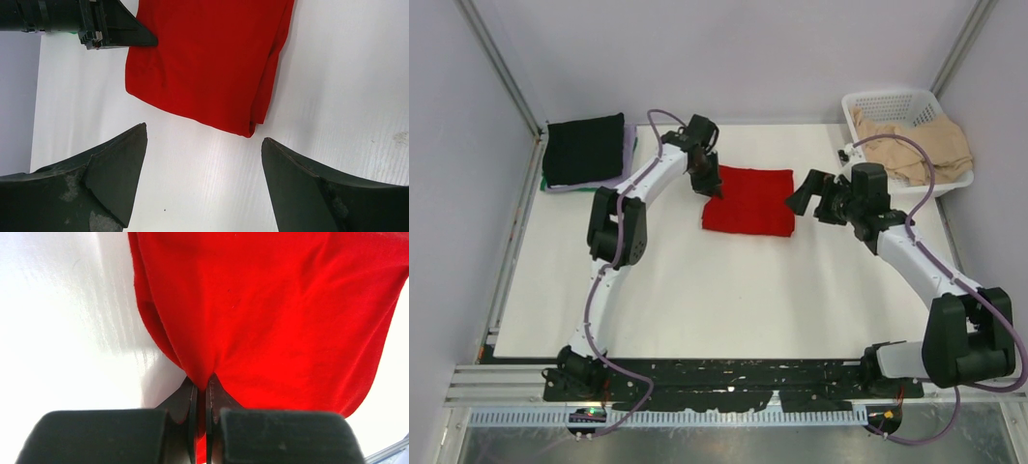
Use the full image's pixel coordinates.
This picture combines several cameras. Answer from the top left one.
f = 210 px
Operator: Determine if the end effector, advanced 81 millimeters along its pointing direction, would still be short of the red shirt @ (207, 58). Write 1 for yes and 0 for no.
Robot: 1
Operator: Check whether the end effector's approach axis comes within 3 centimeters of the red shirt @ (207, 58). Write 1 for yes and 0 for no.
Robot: 0
